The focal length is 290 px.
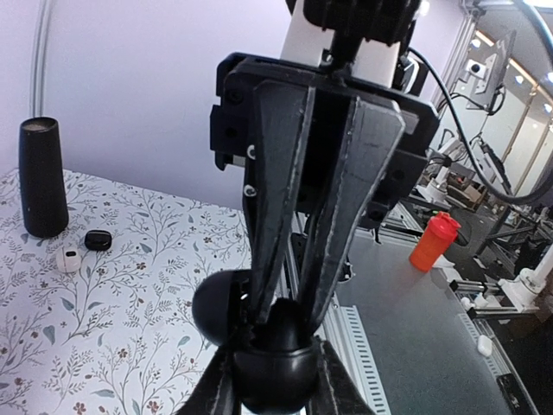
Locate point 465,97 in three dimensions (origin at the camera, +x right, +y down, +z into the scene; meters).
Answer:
(0.483, -0.267, 0.602)

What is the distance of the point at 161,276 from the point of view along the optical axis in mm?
483

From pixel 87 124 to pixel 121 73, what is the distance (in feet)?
0.550

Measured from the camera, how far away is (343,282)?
62.0 cm

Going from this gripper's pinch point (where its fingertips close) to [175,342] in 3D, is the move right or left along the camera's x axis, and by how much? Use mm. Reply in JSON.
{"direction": "left", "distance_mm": 144}

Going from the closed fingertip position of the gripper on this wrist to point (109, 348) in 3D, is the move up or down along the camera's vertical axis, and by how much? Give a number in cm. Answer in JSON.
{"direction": "down", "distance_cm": 15.1}

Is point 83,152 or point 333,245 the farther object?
point 83,152

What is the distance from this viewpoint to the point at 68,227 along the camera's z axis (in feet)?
1.603

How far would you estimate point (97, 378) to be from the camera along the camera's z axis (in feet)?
0.949

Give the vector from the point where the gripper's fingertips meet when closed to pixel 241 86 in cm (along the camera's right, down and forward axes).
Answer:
(-1.4, -10.1, 2.3)

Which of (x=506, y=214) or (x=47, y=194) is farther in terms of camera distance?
(x=506, y=214)

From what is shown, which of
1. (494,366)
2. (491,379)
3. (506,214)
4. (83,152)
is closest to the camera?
(491,379)

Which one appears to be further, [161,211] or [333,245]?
[161,211]

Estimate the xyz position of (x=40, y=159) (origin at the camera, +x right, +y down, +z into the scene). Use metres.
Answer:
(-0.381, -0.072, 0.373)

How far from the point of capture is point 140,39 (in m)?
0.557

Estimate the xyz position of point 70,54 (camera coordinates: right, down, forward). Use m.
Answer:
(-0.504, -0.370, 0.546)

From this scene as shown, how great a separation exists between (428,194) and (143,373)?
136.0 cm

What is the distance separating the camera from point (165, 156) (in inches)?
27.86

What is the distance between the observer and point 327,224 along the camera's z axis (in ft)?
0.283

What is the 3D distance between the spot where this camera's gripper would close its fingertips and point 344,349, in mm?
437

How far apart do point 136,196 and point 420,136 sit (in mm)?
660

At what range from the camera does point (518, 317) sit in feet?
2.227

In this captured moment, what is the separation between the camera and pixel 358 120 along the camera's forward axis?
0.101 metres

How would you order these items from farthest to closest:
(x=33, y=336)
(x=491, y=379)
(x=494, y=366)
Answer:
(x=494, y=366) > (x=491, y=379) > (x=33, y=336)

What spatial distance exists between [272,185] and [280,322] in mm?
41

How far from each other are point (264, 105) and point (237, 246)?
0.543 m

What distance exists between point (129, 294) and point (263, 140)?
0.437 metres
